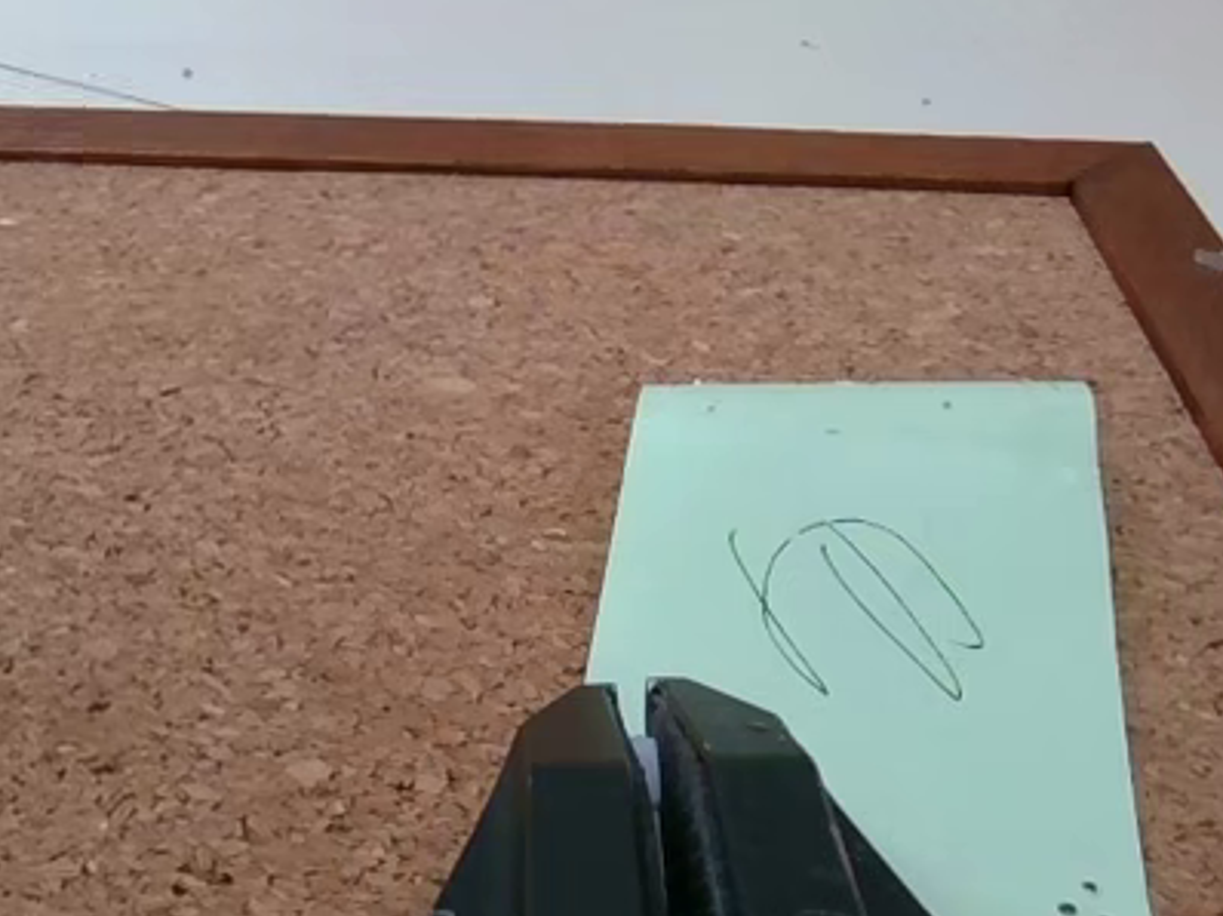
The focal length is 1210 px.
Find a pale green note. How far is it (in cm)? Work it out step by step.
Pixel: (871, 560)
Edges: (588, 677), (1116, 677)
Size in the image = 1116 − 588 = 528 px
Actual size ≈ 5.4 cm
Distance from the camera = focal length × actual size ÷ size in the image = 1210 × 5.4 ÷ 528 = 12.4 cm
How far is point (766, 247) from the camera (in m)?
0.187
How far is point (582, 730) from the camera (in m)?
0.089
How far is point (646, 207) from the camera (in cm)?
19.6
